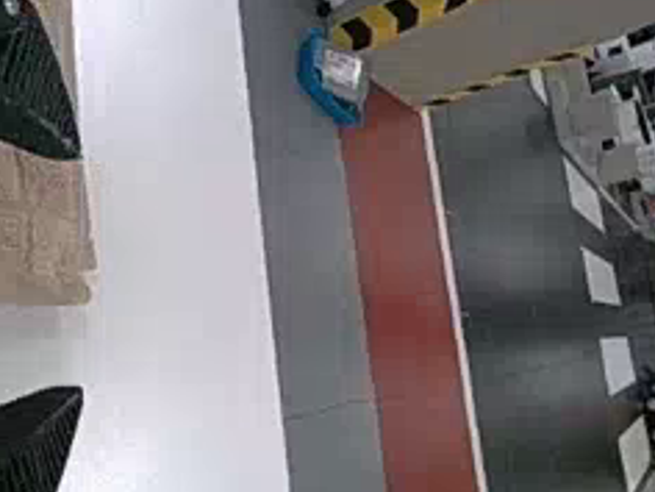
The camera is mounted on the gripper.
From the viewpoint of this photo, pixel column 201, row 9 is 15.4in away.
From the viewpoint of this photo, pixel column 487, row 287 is 133.9in away.
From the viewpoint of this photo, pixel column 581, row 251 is 242.1in away.
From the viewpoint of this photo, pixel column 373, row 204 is 94.2in away.
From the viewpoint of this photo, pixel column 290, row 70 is 80.9in away.
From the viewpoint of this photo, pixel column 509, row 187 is 168.9in away.
